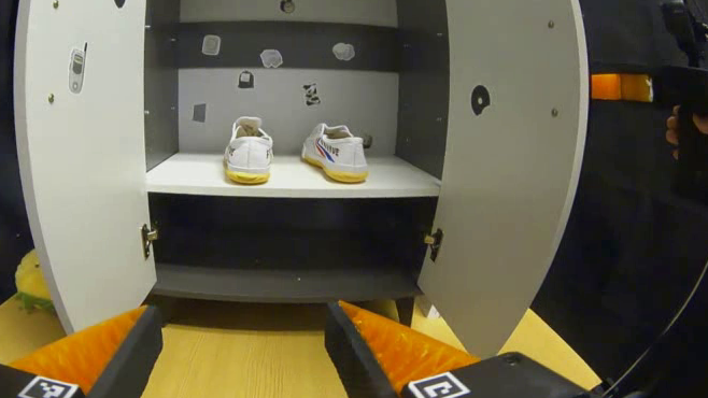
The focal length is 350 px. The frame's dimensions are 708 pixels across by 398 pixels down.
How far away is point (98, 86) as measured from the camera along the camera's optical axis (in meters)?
0.267

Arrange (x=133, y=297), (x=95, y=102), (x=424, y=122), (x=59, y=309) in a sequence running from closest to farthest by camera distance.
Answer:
1. (x=59, y=309)
2. (x=95, y=102)
3. (x=133, y=297)
4. (x=424, y=122)

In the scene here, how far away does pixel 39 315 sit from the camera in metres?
0.413

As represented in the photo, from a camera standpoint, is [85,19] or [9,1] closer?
[85,19]

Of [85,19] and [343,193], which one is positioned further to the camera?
[343,193]

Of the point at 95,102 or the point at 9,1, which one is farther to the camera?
the point at 9,1

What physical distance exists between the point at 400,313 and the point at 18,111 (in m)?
0.661

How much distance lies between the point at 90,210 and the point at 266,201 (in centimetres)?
46.8

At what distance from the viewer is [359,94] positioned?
0.737 meters

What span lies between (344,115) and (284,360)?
1.875 ft

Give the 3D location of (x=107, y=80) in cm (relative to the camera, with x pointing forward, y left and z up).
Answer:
(28.3, 26.5, 14.6)

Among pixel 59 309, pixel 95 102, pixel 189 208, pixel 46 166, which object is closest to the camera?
pixel 46 166

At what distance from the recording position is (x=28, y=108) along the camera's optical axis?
0.163m

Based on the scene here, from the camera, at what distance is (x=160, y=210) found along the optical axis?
21.91 inches

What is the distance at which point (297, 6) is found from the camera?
2.089 ft

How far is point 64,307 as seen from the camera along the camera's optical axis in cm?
22.9

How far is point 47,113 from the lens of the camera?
7.43 inches

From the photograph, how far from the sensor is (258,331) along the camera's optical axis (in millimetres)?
570

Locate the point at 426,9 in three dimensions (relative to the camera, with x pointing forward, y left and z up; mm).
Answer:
(537, -162, 374)

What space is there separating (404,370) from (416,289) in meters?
0.486

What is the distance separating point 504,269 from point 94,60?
1.734ft

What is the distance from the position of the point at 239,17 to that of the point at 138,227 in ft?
1.780

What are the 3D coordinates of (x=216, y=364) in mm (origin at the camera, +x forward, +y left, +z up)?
(471, 191, -315)
